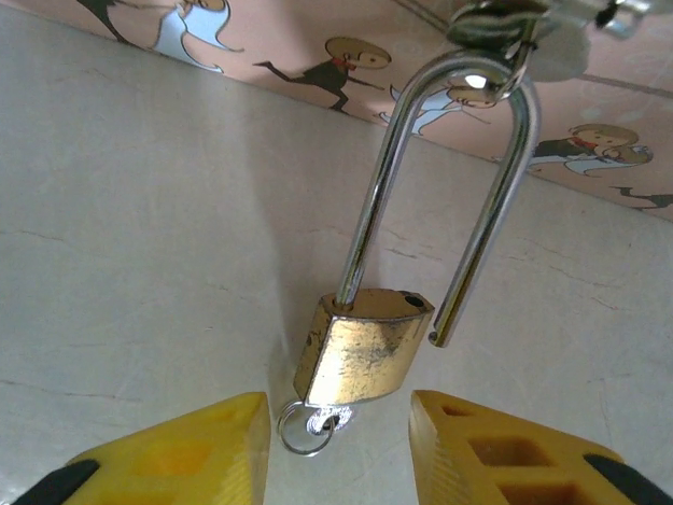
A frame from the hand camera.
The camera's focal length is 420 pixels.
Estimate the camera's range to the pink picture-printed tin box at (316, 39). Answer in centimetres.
8.2cm
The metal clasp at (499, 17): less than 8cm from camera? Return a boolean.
true
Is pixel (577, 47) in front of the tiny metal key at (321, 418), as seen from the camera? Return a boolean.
true
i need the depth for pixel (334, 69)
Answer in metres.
0.093m
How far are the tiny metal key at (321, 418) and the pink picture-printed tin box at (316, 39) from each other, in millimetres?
91mm
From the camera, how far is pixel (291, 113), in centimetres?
11.4cm
